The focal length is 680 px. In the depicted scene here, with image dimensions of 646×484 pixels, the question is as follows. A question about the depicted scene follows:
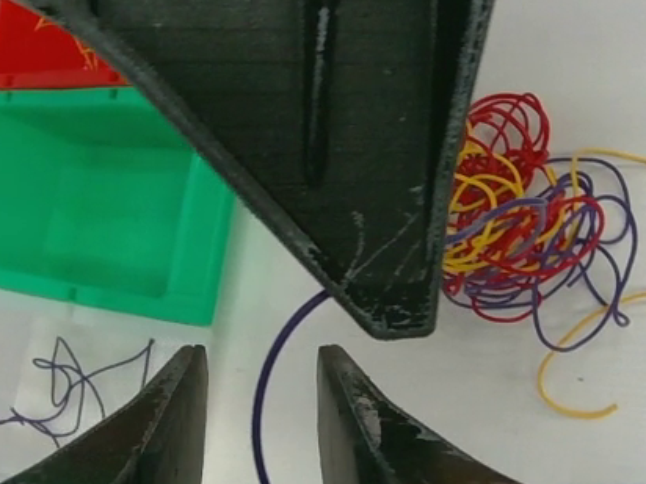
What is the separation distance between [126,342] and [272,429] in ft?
0.390

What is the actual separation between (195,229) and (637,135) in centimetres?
22.6

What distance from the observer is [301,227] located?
108 mm

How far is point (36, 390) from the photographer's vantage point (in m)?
0.452

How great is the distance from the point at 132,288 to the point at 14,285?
77mm

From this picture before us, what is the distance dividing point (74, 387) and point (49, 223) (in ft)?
0.388

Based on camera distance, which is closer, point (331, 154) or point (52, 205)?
point (331, 154)

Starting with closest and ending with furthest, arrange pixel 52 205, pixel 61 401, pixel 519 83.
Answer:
1. pixel 519 83
2. pixel 61 401
3. pixel 52 205

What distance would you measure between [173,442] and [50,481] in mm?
19

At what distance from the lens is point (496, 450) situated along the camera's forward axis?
12.82 inches

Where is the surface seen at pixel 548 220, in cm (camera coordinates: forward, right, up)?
(31.0, 9.9, 0.9)

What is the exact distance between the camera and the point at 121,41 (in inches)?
3.52

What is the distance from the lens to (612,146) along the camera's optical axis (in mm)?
332

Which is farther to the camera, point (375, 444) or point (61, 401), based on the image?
point (61, 401)

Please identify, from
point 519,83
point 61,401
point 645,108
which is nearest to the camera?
point 645,108

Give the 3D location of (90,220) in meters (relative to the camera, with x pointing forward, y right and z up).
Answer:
(0.460, -0.162, 0.015)

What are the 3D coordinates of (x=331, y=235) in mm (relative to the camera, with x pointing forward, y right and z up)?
(110, 1, 1)

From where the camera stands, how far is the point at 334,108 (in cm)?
10.0

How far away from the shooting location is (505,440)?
1.066ft

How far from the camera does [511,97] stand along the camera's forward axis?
345 millimetres

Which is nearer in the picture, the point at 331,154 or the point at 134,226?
the point at 331,154

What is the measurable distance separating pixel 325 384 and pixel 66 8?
2.96 inches

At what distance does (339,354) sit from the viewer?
0.137 m
